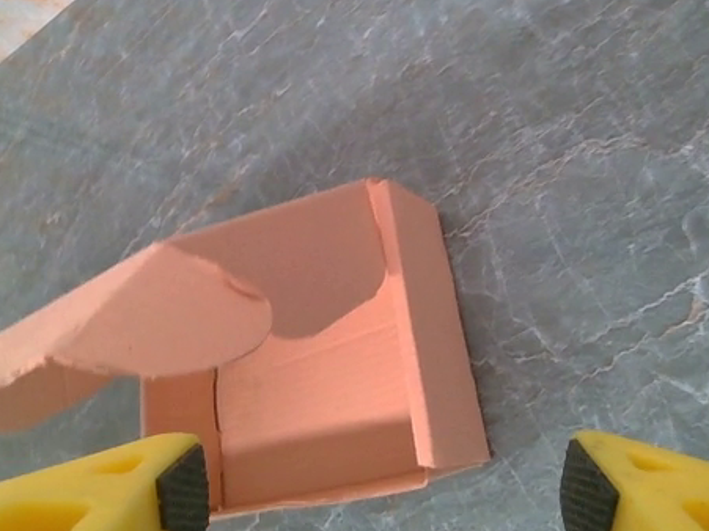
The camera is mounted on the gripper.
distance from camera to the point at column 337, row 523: 0.26 meters
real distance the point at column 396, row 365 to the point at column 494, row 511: 0.07 meters
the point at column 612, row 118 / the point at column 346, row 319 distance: 0.14 meters
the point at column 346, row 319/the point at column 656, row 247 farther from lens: the point at column 346, row 319
